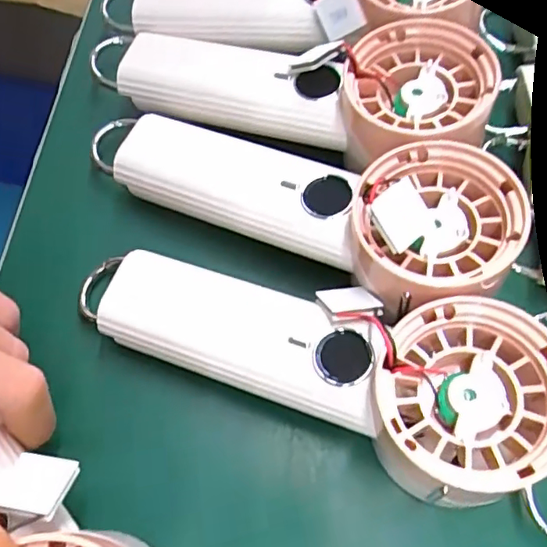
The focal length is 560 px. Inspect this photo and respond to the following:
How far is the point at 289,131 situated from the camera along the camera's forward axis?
0.883 feet

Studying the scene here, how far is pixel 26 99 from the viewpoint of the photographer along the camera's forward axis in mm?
935

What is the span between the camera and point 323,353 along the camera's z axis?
0.205 meters

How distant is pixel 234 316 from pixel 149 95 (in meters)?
0.130

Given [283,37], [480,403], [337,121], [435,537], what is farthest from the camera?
[283,37]

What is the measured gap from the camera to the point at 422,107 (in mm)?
240

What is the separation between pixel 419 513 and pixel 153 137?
19.9 cm

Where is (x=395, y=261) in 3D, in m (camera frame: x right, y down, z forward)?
(0.045, -0.004, 0.207)

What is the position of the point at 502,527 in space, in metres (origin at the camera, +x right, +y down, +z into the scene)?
(0.088, 0.097, 0.216)

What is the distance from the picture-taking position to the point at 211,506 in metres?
0.230

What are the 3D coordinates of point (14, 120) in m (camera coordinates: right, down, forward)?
(-0.461, -0.272, 1.004)

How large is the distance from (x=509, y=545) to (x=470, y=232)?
0.393 ft

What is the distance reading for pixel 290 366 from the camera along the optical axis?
207 millimetres

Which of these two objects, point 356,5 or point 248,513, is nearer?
point 248,513

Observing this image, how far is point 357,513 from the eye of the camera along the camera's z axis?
0.226 m

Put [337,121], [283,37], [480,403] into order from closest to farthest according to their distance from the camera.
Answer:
[480,403] < [337,121] < [283,37]

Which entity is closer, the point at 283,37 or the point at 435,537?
the point at 435,537

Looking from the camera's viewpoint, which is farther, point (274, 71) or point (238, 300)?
point (274, 71)

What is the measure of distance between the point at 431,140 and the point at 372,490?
5.58 inches

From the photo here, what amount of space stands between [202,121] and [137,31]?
6.9cm

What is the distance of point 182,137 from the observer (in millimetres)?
262

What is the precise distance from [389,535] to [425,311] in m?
0.095

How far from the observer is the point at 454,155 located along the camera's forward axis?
8.83 inches
